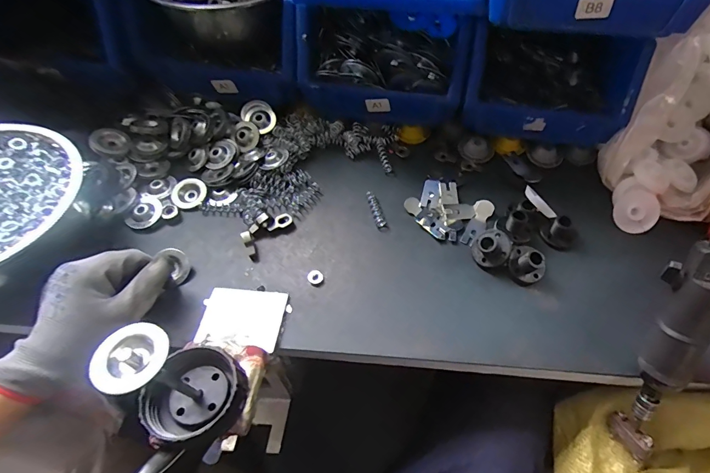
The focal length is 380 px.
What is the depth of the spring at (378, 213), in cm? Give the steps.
Edge pixels: (369, 191), (383, 230)
True size ~ 4.9 cm
Size in pixels = sqrt((383 - 369)**2 + (230 - 191)**2) = 41 px
Depth = focal length * true size / size in pixels = 380 * 4.9 / 41 = 45.4 cm
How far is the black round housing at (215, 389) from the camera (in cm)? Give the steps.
Edge pixels: (137, 398), (246, 398)
True size ~ 8.2 cm
Size in pixels = 246 - 137 = 109 px
Depth = focal length * true size / size in pixels = 380 * 8.2 / 109 = 28.6 cm
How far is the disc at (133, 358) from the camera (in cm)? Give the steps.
Edge pixels: (91, 358), (166, 358)
True size ~ 4.3 cm
Size in pixels = 166 - 91 = 75 px
Depth = focal length * true size / size in pixels = 380 * 4.3 / 75 = 21.8 cm
